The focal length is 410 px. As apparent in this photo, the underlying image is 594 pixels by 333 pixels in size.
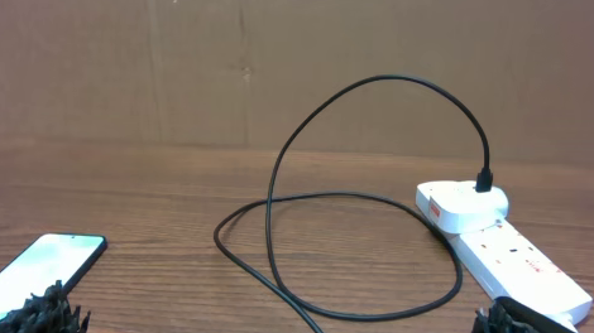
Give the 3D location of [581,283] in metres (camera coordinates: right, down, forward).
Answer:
(0.248, 0.102, 0.360)

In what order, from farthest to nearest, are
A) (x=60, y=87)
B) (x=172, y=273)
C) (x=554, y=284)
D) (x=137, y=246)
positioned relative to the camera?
(x=60, y=87), (x=137, y=246), (x=172, y=273), (x=554, y=284)

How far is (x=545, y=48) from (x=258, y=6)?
379 millimetres

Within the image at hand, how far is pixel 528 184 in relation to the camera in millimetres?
522

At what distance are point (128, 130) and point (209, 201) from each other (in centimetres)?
26.6

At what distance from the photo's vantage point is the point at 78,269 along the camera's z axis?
37.4 cm

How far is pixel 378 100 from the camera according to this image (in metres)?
0.589

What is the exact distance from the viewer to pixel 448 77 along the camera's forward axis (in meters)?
0.561

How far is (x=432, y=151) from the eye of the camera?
1.995 feet

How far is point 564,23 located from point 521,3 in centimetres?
5.9

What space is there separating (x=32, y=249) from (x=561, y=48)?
2.158 ft

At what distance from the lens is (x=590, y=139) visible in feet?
1.857

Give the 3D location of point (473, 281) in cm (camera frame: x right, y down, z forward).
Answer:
(15.6, 10.2, 36.4)

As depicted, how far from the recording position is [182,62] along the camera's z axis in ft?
2.003

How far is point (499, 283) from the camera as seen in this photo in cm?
33.1

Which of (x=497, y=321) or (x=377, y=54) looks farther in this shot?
(x=377, y=54)

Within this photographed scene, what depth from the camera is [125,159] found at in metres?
0.615

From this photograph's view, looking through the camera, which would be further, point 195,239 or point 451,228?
point 195,239

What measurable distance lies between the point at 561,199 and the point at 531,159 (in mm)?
115

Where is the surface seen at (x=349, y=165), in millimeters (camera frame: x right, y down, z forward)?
(73, -1, 579)

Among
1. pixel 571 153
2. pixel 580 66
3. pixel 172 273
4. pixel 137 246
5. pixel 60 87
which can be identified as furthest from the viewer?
pixel 60 87

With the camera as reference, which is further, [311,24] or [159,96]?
[159,96]

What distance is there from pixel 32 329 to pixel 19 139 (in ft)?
2.502
